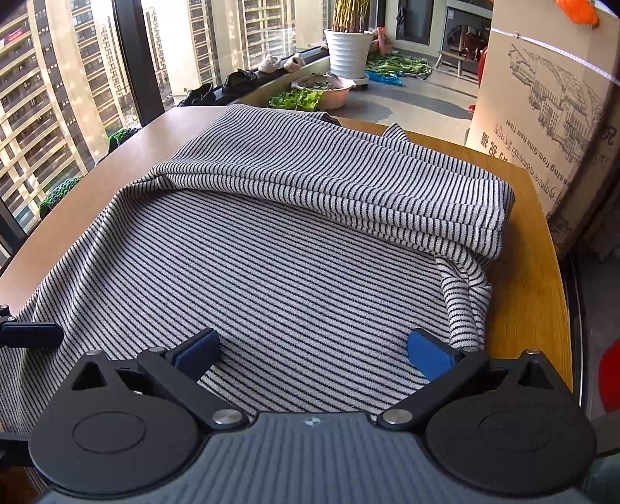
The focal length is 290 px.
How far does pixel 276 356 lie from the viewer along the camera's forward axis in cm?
16.7

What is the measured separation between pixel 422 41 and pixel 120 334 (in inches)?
163.03

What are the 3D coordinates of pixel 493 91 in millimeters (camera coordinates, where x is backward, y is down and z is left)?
(-615, -506, -532)

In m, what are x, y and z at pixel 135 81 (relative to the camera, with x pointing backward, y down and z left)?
(-0.798, -0.704, 0.689)

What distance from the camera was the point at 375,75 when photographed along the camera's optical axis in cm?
220.5

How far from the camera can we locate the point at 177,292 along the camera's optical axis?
0.650ft

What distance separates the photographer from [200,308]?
0.190 metres

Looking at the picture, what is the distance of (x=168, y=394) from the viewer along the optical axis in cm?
6.4

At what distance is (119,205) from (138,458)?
0.883ft

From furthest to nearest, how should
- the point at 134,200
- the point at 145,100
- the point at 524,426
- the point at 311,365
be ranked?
1. the point at 145,100
2. the point at 134,200
3. the point at 311,365
4. the point at 524,426

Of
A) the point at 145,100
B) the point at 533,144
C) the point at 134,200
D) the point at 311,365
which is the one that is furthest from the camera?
the point at 145,100

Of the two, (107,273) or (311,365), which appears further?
(107,273)

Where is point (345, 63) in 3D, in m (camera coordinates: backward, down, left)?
(-1.649, -1.379, -0.228)

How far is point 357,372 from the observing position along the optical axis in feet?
0.515

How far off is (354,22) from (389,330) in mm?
2124

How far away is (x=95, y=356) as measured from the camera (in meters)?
0.070

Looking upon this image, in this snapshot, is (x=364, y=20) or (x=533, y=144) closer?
(x=533, y=144)

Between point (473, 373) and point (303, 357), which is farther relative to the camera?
point (303, 357)

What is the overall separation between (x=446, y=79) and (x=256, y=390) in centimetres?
355.3

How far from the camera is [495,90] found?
606 mm

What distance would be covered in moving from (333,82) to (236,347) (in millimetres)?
2093

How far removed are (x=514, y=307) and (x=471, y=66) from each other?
3.861 metres

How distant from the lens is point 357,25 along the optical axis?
1471 millimetres
